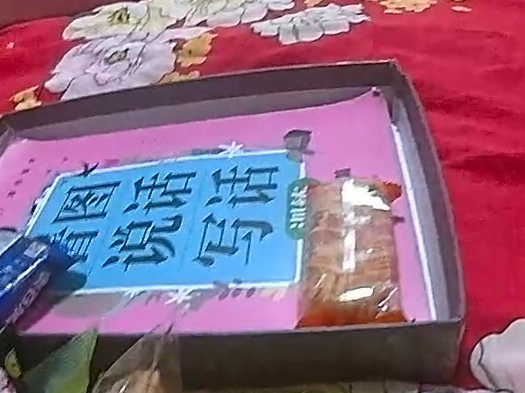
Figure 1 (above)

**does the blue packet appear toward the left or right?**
Left.

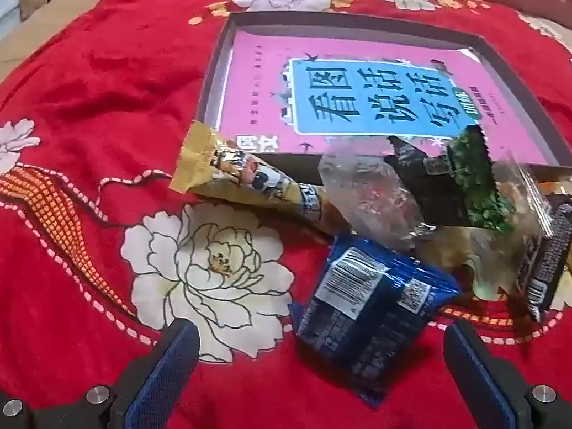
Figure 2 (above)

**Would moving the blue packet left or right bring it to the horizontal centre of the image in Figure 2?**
Left.

